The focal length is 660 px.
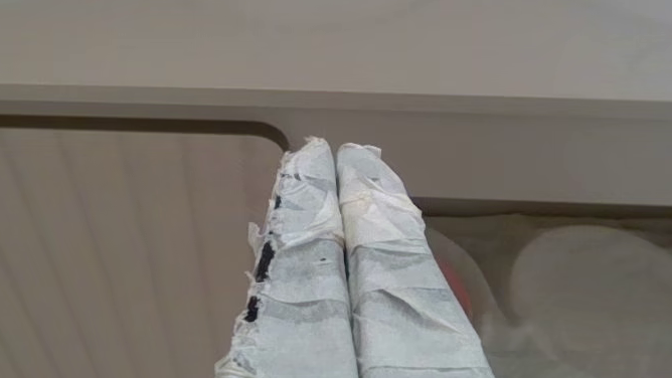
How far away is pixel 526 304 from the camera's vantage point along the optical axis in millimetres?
836

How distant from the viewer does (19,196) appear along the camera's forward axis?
475mm

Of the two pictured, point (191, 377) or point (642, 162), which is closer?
point (642, 162)

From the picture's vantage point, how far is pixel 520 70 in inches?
17.79

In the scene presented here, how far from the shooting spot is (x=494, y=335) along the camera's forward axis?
31.50 inches

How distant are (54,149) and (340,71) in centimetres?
20.6

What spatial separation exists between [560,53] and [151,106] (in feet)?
0.929

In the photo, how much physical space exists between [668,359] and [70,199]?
2.268 ft

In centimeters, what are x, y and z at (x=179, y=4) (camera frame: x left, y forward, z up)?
(12.3, 50.6, 14.4)

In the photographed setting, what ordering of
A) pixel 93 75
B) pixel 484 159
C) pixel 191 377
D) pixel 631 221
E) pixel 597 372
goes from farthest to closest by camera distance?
pixel 631 221
pixel 597 372
pixel 191 377
pixel 484 159
pixel 93 75

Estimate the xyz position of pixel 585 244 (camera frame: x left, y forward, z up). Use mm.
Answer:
(-329, 901, -75)

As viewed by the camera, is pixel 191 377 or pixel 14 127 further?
pixel 191 377

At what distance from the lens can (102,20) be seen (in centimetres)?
48.5

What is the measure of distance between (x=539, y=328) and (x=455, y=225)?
0.201 m

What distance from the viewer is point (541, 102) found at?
0.433 metres

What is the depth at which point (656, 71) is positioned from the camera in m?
0.458

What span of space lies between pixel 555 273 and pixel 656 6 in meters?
0.429

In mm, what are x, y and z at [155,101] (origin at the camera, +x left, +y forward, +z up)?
(120, 429, 59)

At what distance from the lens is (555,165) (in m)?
0.474

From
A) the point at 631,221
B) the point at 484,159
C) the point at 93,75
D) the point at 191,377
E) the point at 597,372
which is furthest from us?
the point at 631,221

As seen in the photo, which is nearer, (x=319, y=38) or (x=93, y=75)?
(x=93, y=75)

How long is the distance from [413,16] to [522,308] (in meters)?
0.464

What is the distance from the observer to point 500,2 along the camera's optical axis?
0.521 metres
